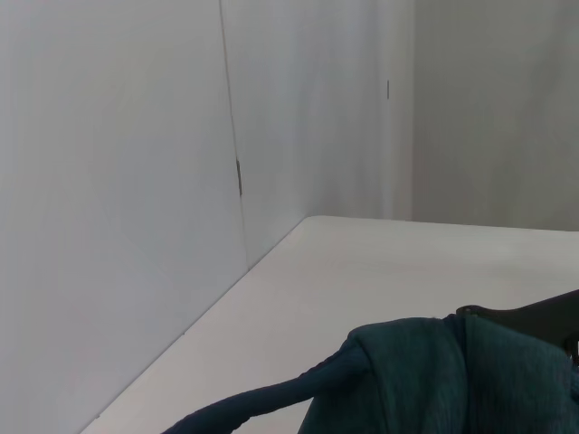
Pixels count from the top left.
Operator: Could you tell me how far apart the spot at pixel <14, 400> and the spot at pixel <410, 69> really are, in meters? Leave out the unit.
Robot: 1.339
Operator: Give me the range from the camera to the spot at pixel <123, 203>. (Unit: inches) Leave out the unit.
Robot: 18.1
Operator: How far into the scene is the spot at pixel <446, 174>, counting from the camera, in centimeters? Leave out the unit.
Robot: 161.0
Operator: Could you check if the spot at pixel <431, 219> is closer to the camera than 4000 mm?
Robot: yep
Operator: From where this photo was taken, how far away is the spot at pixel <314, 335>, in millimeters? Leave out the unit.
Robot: 573
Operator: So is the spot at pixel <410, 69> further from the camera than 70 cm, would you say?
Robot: yep
